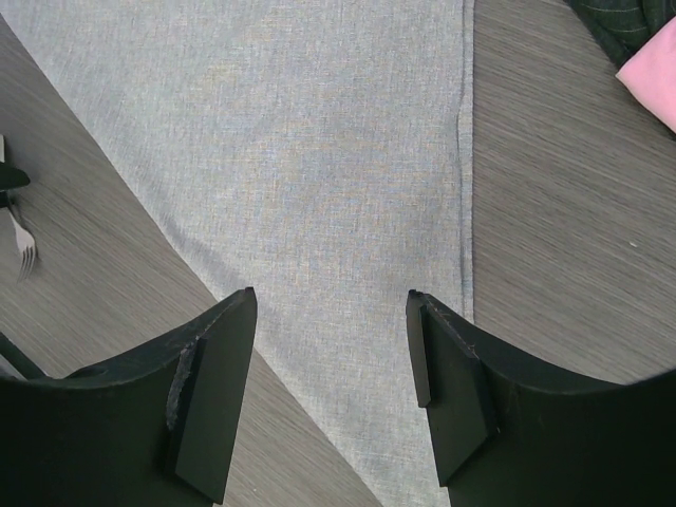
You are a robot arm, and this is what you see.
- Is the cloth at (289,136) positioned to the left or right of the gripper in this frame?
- left
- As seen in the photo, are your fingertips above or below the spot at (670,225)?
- below
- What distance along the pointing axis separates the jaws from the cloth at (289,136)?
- 20.7 centimetres
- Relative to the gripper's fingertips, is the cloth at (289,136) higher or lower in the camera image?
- higher
